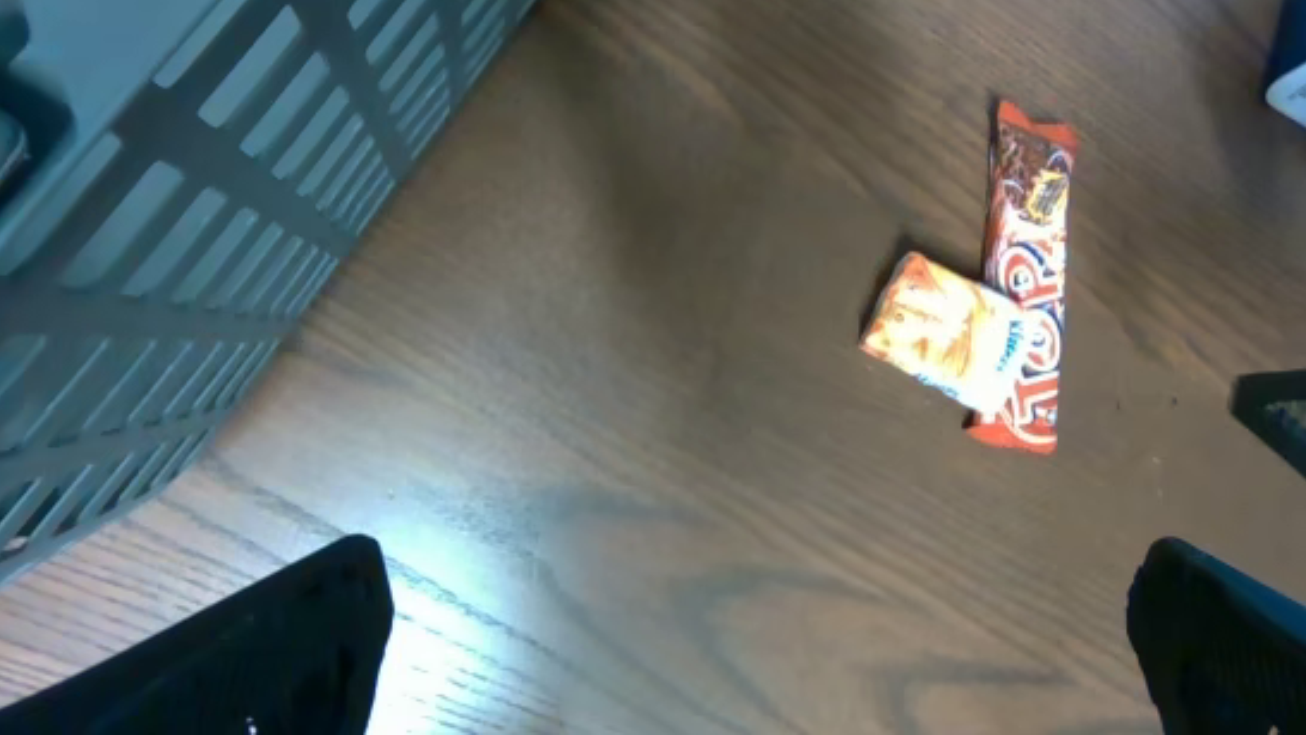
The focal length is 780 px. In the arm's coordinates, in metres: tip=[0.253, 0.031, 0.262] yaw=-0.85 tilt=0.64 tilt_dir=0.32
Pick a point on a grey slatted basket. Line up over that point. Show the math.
Grey slatted basket: at (202, 159)
Going straight down, the gripper lands at: (588, 453)
Offset right in the picture ≈ -0.096 m
Offset up in the picture ≈ 0.071 m
Picture right, in the arm's axes = (cos(yaw), sin(yaw)) = (cos(-0.85), sin(-0.85)) = (0.660, -0.751)
Picture up, in the arm's axes = (-sin(yaw), cos(yaw)) = (0.751, 0.660)
Move = offset right · picture right + offset up · picture up = -0.096 · (0.660, -0.751) + 0.071 · (0.751, 0.660) = (-0.010, 0.119) m
Target = tip + move = (0.253, 0.031) + (-0.010, 0.119) = (0.243, 0.150) m
Distance to move = √((-0.010)² + 0.119²) = 0.119 m
Lined up to begin with (within 0.02 m)? 0.119 ≥ 0.02, so no
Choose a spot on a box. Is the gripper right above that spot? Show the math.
Box: at (946, 329)
Going straight down, the gripper lands at: (588, 453)
Offset right in the picture ≈ 0.163 m
Offset up in the picture ≈ 0.059 m
Picture right, in the arm's axes = (cos(yaw), sin(yaw)) = (cos(-0.85), sin(-0.85)) = (0.660, -0.751)
Picture up, in the arm's axes = (-sin(yaw), cos(yaw)) = (0.751, 0.660)
Move = offset right · picture right + offset up · picture up = 0.163 · (0.660, -0.751) + 0.059 · (0.751, 0.660) = (0.152, -0.083) m
Target = tip + move = (0.253, 0.031) + (0.152, -0.083) = (0.405, -0.052) m
Distance to move = √(0.152² + (-0.083)²) = 0.173 m
Lined up (within 0.02 m)? 0.173 ≥ 0.02, so no
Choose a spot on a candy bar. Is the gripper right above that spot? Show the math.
Candy bar: at (1034, 266)
Going straight down, the gripper lands at: (588, 453)
Offset right in the picture ≈ 0.220 m
Offset up in the picture ≈ 0.094 m
Picture right, in the arm's axes = (cos(yaw), sin(yaw)) = (cos(-0.85), sin(-0.85)) = (0.660, -0.751)
Picture up, in the arm's axes = (-sin(yaw), cos(yaw)) = (0.751, 0.660)
Move = offset right · picture right + offset up · picture up = 0.220 · (0.660, -0.751) + 0.094 · (0.751, 0.660) = (0.216, -0.103) m
Target = tip + move = (0.253, 0.031) + (0.216, -0.103) = (0.469, -0.072) m
Distance to move = √(0.216² + (-0.103)²) = 0.239 m
Lined up (within 0.02 m)? 0.239 ≥ 0.02, so no
